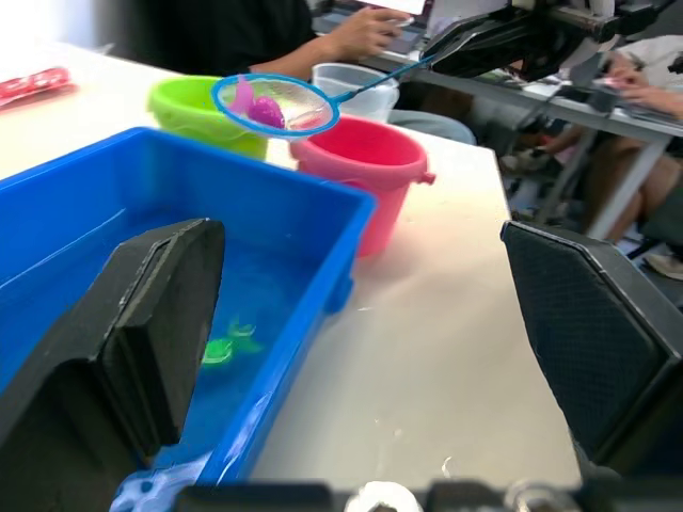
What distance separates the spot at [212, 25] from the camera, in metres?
0.866 m or so.
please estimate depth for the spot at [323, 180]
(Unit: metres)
Its depth is about 0.288 m.
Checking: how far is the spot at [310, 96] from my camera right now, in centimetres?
Somewhere near 31.0 cm.
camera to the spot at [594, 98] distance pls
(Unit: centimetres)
I'd estimate 101.7 cm.
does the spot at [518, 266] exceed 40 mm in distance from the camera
Yep
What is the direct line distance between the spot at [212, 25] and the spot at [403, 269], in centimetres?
77.6 cm or so.
